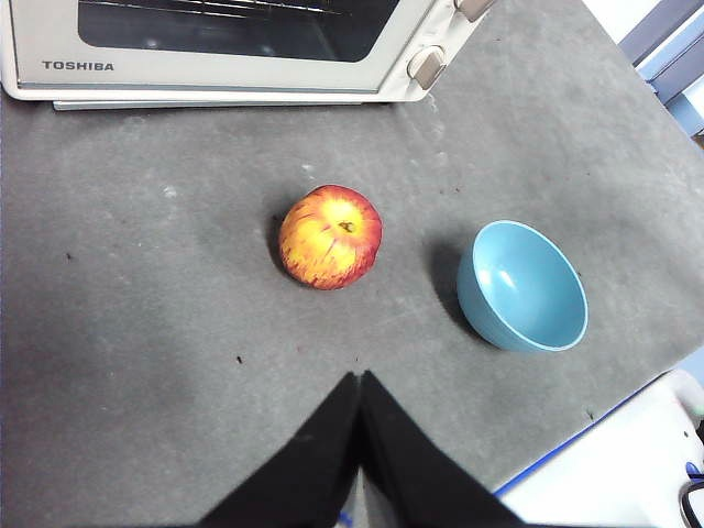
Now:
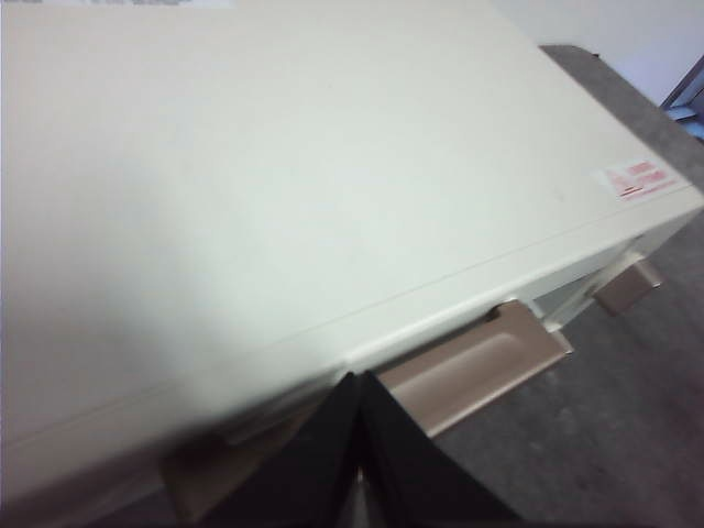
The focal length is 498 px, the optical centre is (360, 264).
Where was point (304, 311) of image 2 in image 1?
out of view
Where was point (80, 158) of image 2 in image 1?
out of view
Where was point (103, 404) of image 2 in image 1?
out of view
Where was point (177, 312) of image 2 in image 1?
out of view
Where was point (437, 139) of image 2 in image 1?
out of view
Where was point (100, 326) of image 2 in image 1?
out of view
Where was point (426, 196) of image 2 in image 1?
out of view
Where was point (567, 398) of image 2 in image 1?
[447, 147]
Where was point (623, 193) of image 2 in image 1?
out of view
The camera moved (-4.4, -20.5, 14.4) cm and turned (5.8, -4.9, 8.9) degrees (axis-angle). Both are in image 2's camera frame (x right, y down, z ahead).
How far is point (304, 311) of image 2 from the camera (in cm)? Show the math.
Match in image 1: out of view, so can't triangulate
Depth by eye ≈ 15.1 cm
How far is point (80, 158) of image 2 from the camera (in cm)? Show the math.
Match in image 1: out of view, so can't triangulate
Depth by eye ≈ 17.0 cm
